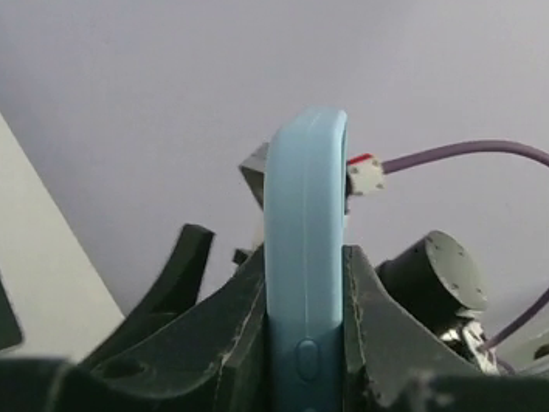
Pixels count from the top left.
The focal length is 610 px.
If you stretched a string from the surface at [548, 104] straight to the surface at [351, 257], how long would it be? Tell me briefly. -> Straight-line distance, the surface at [548, 104] to the surface at [351, 257]: 813mm.
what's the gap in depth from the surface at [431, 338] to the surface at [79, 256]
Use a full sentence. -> Along the optical axis, the surface at [79, 256] lies beyond the surface at [431, 338] by 710mm.
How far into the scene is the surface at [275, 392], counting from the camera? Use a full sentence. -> Relative to the camera, the surface at [275, 392] sits at a depth of 101mm.
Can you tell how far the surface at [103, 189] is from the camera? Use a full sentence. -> The picture puts the surface at [103, 189] at a depth of 838mm.
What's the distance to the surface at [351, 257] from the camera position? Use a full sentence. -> Seen from the camera, the surface at [351, 257] lies at a depth of 130mm.
